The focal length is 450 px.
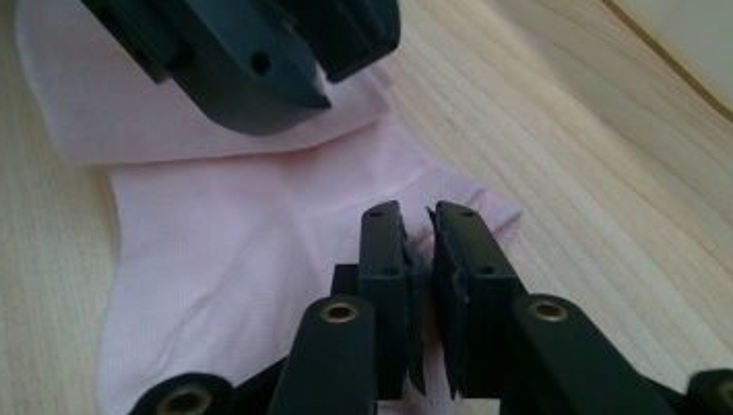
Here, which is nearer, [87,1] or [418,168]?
[87,1]

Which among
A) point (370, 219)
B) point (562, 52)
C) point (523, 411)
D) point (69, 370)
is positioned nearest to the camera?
point (523, 411)

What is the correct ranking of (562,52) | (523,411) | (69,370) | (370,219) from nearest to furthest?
(523,411) → (370,219) → (69,370) → (562,52)

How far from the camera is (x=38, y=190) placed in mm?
129

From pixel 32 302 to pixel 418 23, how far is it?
0.147 m

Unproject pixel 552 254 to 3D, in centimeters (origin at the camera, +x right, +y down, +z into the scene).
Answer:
(5.1, 1.3, 12.1)

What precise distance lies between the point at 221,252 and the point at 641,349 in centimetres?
10.6

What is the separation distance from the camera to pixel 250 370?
3.75 inches

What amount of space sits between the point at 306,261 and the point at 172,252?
0.033 metres

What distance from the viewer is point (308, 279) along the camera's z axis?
104 millimetres

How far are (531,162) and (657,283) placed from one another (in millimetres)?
48

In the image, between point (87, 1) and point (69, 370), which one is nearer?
point (87, 1)

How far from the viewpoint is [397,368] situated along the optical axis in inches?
2.57

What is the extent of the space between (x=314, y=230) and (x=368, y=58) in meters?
0.045

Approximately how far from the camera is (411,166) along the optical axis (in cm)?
12.1

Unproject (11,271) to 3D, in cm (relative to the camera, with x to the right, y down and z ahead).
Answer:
(-9.2, 1.7, 11.8)

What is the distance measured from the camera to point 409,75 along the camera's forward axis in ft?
0.501

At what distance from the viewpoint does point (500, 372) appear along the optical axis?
0.065m

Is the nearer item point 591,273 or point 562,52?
point 591,273

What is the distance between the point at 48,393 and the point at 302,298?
0.062m

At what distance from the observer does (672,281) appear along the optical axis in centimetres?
11.8

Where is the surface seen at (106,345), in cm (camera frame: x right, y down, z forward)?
(-6.1, 3.2, 10.6)

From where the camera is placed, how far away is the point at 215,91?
0.219 feet
